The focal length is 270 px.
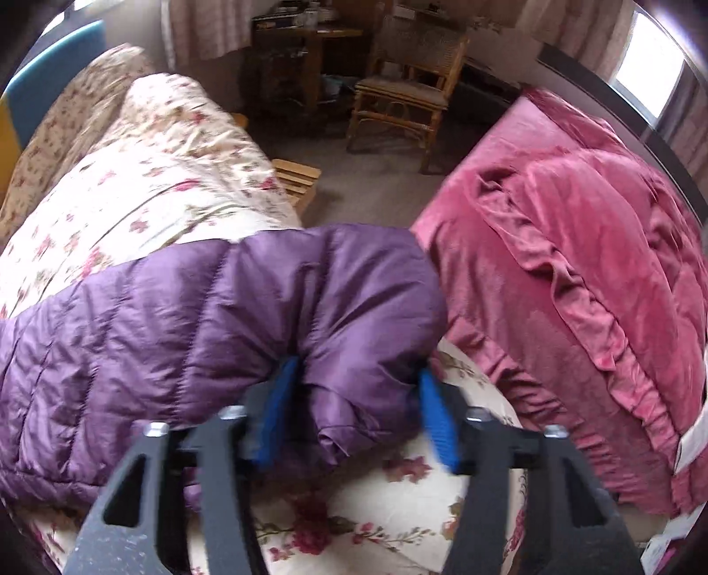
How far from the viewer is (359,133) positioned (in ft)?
3.58

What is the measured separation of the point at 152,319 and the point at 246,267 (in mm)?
56

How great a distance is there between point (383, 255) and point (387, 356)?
5.2 cm

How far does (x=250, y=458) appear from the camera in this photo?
6.1 centimetres

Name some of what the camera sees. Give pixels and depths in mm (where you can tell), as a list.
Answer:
- pink velvet-covered bed (575, 274): 269 mm
- rattan chair (398, 93): 805 mm
- dark wooden desk (301, 58)

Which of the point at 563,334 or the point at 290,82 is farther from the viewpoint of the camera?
the point at 290,82

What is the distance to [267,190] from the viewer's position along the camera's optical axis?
0.39 m

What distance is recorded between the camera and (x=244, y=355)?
0.340ft

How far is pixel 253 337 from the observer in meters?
0.11

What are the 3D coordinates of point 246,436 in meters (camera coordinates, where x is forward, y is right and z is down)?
(0.068, -0.032, 0.042)

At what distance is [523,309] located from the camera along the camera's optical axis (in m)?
0.28

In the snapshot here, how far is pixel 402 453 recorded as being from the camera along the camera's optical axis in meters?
0.11

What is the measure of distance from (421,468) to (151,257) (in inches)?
7.32

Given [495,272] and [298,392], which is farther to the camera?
[495,272]

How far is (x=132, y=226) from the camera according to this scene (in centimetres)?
15.0

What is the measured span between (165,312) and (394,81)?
4.038ft

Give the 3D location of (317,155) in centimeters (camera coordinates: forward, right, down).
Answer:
(101.4, -15.1, -58.0)

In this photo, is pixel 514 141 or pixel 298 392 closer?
pixel 298 392
